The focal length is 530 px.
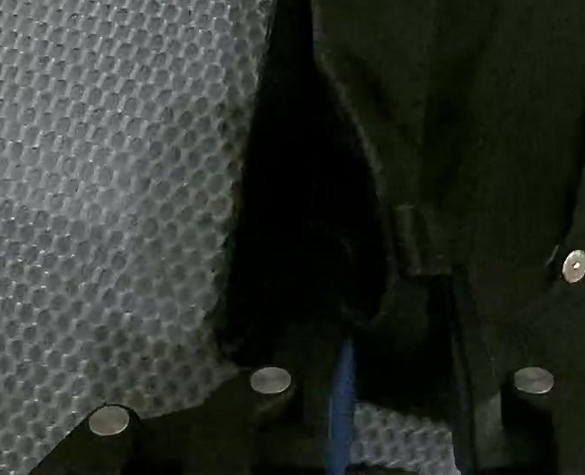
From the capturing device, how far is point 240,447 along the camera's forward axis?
0.070 meters

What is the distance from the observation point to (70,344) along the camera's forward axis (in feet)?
0.461

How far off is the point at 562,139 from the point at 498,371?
0.338 feet

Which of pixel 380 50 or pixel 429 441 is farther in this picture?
pixel 429 441

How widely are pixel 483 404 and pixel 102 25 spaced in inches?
5.73

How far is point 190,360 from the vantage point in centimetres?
14.7

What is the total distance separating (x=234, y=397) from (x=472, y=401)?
0.037 m

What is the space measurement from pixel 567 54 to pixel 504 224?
6.4 cm

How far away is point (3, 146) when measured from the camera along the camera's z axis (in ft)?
0.460

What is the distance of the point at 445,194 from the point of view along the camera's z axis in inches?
5.62

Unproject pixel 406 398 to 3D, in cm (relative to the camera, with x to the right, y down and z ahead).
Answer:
(3.2, 4.8, 14.9)

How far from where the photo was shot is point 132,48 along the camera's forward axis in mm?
149

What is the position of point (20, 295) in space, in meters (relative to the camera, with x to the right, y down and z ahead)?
(-0.079, 0.020, 0.138)

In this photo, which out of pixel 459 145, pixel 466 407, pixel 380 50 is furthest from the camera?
pixel 459 145

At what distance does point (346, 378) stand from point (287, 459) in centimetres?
2.0

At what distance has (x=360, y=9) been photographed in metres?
0.119

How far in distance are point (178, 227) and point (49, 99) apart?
0.055m

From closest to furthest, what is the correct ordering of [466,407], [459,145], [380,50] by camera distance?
[466,407], [380,50], [459,145]

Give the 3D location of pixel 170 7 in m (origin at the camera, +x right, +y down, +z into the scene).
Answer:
(-0.041, -0.070, 0.152)

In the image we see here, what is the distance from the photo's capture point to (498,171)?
148 mm

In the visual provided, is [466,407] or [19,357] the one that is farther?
[19,357]

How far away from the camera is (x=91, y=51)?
0.480 ft

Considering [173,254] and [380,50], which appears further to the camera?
[173,254]
